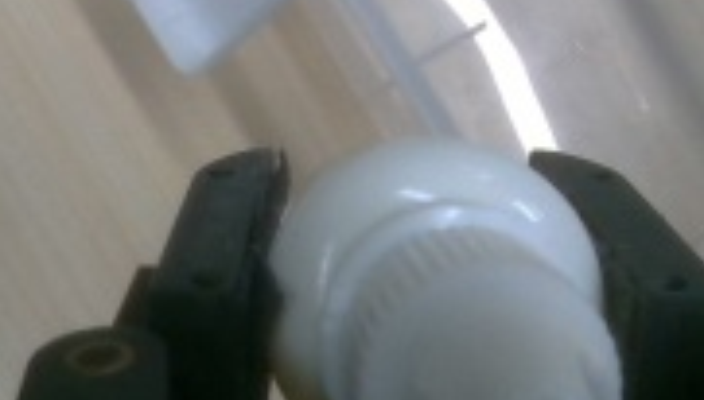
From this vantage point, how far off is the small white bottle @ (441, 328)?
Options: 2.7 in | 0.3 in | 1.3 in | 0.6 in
2.7 in
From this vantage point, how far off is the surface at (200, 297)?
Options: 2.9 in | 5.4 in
2.9 in
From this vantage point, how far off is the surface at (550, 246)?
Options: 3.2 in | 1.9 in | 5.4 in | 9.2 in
3.2 in
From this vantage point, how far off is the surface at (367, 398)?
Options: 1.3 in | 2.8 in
2.8 in
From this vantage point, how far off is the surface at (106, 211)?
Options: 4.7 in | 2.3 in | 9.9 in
9.9 in
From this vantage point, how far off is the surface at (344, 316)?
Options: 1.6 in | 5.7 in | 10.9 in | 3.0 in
3.0 in
